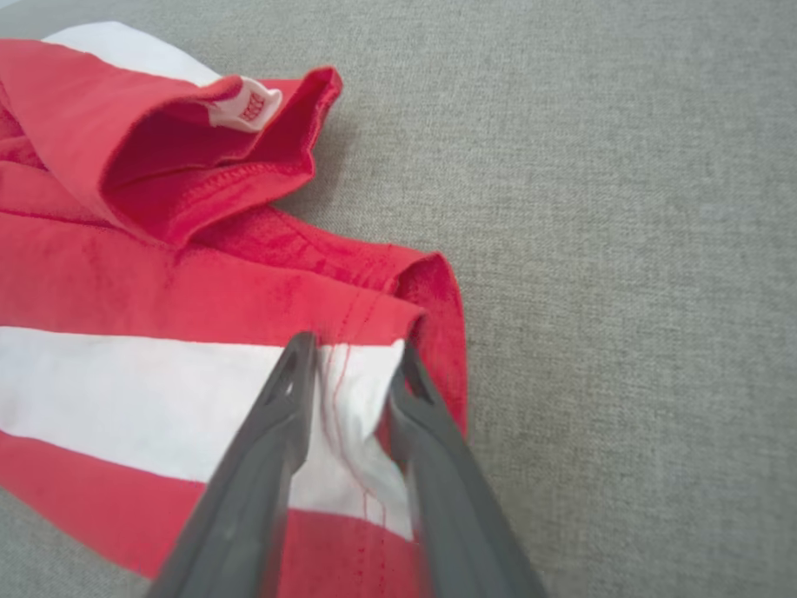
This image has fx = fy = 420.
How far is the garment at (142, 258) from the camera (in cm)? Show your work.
Real span ≈ 16.4 cm
Edge pixels: (85, 542), (184, 55)
Apparent span = sqrt((184 - 85)^2 + (542 - 55)^2) = 497 px
Distance from the camera = focal length * real span / apparent span = 420 * 16.4 / 497 = 13.9 cm
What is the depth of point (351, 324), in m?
0.105
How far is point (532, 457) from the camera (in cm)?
10.6
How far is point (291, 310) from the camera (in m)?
0.115
